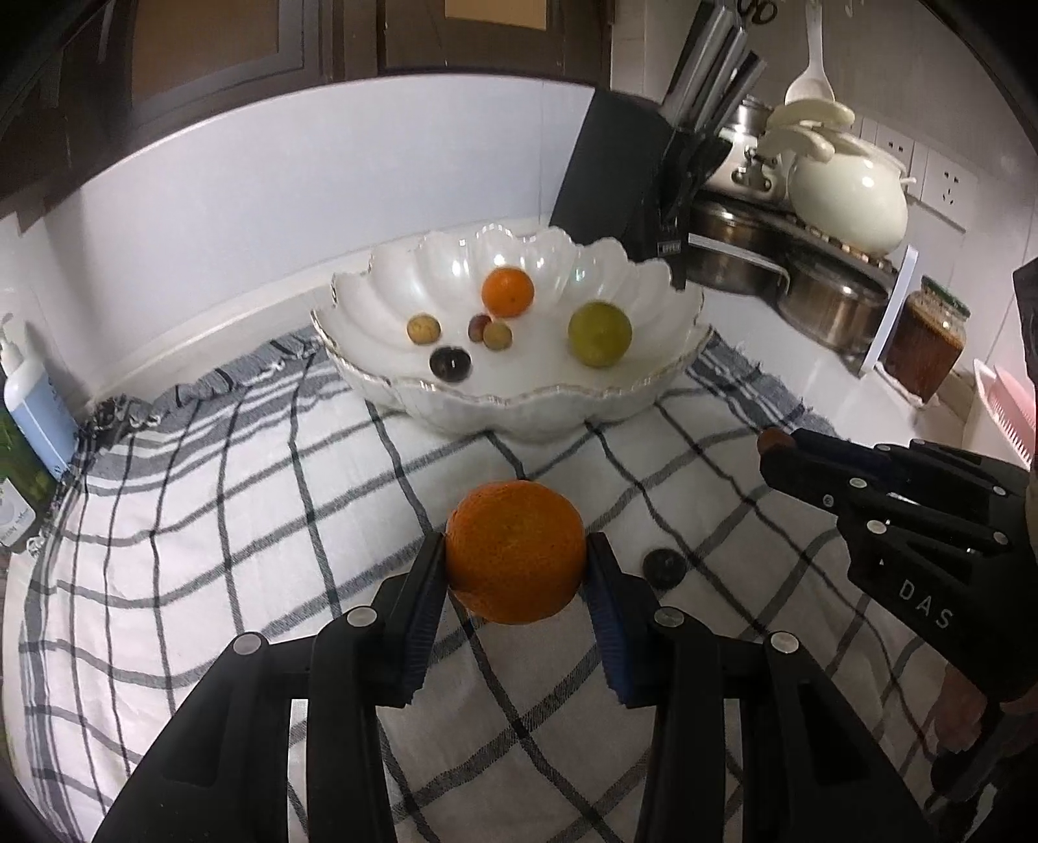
Q: Would you say the scalloped white bowl at pixel x=517, y=376 or the orange at pixel x=517, y=557 is farther from the camera?
A: Probably the scalloped white bowl.
Q: Judging by the image, how wide do you think the orange at pixel x=517, y=557 is in centimeters?
A: The orange at pixel x=517, y=557: about 3.8 centimetres.
Q: how far away is the striped cloth at pixel x=261, y=498 from the orange at pixel x=517, y=557
Answer in centimeters.
A: About 19.8 centimetres.
